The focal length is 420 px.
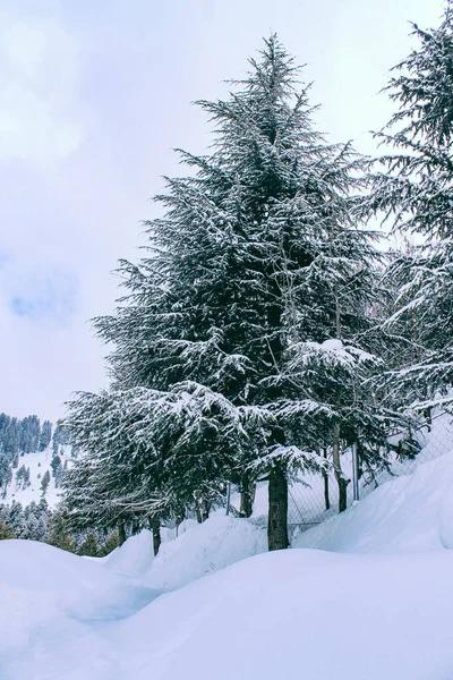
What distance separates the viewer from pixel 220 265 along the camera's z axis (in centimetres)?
789

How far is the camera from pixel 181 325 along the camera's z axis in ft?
26.8

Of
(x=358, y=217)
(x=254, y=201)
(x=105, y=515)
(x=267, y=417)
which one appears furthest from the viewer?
(x=105, y=515)

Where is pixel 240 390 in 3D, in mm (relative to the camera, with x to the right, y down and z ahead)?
(263, 937, 7754)

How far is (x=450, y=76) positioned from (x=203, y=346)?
6.19 metres

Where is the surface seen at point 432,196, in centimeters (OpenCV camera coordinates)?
(339, -236, 688)

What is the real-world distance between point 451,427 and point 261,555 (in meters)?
8.21

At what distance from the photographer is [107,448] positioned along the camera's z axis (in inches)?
333

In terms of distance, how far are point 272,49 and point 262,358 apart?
7567 mm

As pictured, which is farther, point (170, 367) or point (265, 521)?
point (265, 521)

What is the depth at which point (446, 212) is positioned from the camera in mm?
7098

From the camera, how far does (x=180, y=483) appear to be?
8.04 metres

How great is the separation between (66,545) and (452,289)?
44.8 metres

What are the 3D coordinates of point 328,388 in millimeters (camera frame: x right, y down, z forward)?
(1871, 878, 7613)

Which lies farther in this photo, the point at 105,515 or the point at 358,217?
the point at 105,515

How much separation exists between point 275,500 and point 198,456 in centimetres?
180

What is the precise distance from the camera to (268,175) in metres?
8.89

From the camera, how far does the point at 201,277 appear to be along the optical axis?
8023 mm

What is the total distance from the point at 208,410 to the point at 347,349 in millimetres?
2420

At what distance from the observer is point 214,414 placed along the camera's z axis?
717 centimetres

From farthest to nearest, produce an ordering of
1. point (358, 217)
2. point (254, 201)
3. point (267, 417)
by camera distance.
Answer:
point (254, 201)
point (358, 217)
point (267, 417)

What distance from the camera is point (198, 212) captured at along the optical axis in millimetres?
7512

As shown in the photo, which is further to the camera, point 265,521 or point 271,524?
point 265,521
